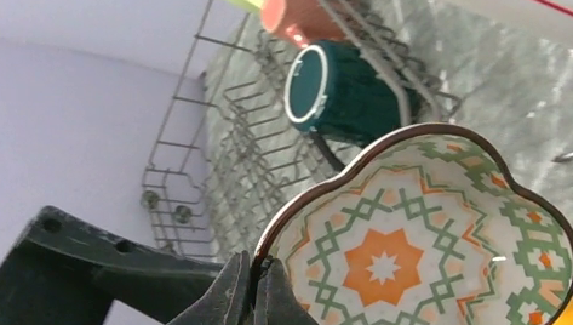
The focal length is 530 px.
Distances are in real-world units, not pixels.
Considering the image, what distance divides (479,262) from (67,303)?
16.6 centimetres

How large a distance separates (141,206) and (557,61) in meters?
0.670

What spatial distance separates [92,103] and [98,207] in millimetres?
181

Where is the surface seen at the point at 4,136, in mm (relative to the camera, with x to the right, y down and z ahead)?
(-429, -39, 790)

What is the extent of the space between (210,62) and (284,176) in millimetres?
347

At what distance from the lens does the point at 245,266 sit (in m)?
0.131

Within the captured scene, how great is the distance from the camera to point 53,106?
33.35 inches

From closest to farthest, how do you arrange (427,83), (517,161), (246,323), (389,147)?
(246,323) < (389,147) < (517,161) < (427,83)

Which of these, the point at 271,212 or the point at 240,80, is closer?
the point at 271,212

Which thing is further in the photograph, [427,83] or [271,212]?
[271,212]

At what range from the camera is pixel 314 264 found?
16.0cm

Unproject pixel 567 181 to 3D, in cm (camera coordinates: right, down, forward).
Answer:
(18.9, 1.3, 35.6)

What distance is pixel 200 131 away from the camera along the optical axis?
3.021ft

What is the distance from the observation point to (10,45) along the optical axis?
0.843 m

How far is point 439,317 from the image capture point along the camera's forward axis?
0.574 ft

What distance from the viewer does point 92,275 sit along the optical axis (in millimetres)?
221

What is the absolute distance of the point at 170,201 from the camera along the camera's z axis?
34.29 inches

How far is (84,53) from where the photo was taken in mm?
903

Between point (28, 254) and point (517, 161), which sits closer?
point (28, 254)

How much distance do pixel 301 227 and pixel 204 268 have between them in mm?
76

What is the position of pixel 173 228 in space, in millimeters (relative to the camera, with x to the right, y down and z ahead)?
(-186, 109, 858)

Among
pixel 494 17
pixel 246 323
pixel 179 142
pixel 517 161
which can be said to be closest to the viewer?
pixel 246 323

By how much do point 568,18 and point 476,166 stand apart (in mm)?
151
